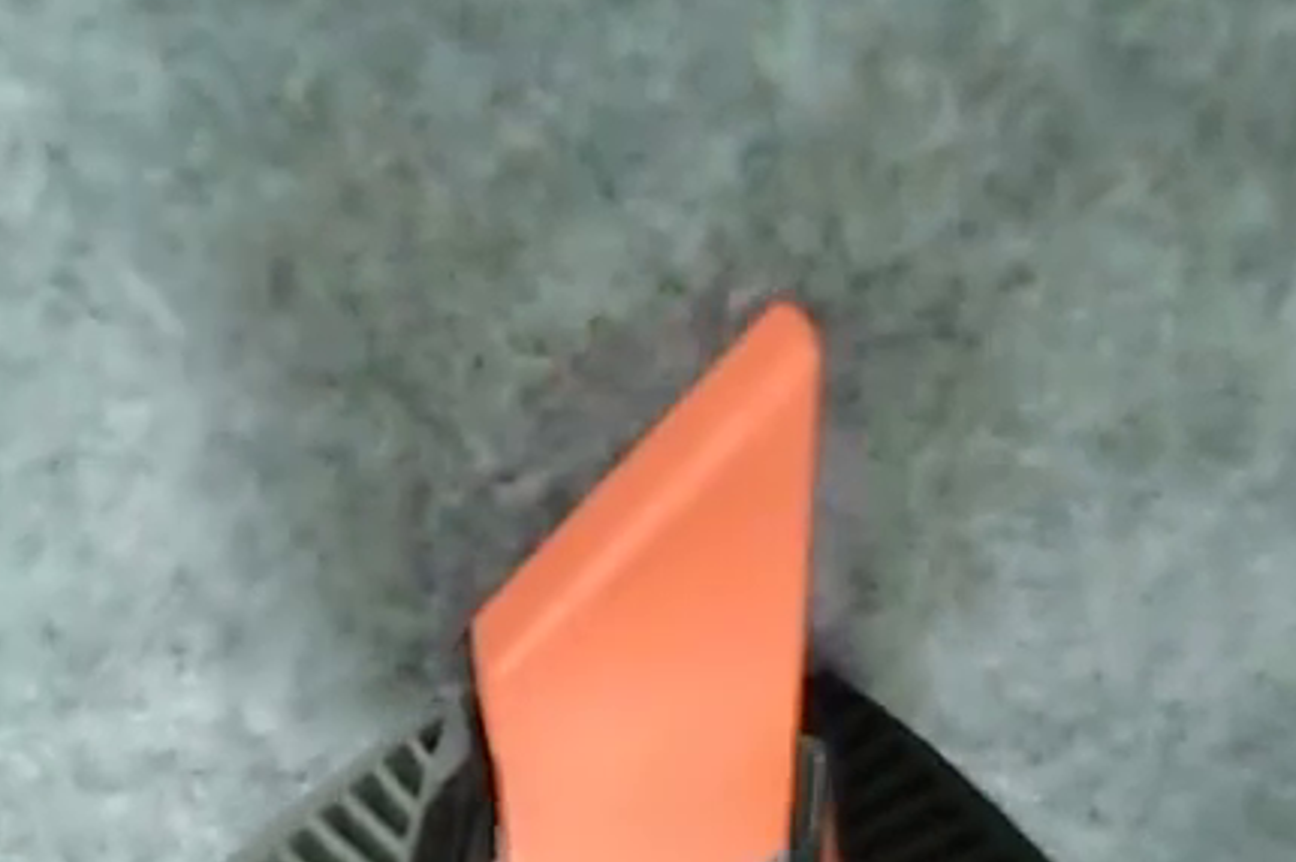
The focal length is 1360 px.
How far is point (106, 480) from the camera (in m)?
0.097
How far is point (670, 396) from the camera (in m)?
0.098
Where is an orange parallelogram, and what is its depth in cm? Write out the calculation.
Position in the image: (658, 652)
Edges: (475, 668), (803, 688)
Size in pixels = sqrt((803 - 475)^2 + (688 - 668)^2) = 329 px
True size ≈ 2.6 cm
Depth = focal length * true size / size in pixels = 1360 * 2.6 / 329 = 10.7 cm
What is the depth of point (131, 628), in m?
0.105
